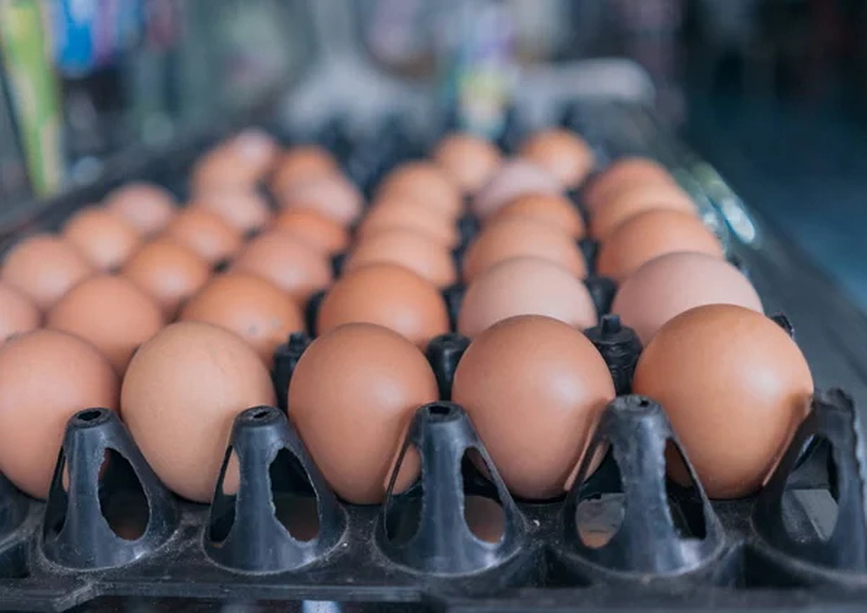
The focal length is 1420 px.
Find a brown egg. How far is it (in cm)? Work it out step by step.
Position in the image: (727, 393)
Edge pixels: (704, 307), (752, 492)
Size in pixels = sqrt((752 - 704)^2 + (492 - 307)^2) = 191 px
True size ≈ 4.8 cm
Distance from the camera = focal length * true size / size in pixels = 1420 * 4.8 / 191 = 35.7 cm
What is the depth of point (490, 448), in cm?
36.1
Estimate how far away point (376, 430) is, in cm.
36.1
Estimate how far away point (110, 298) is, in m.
0.430
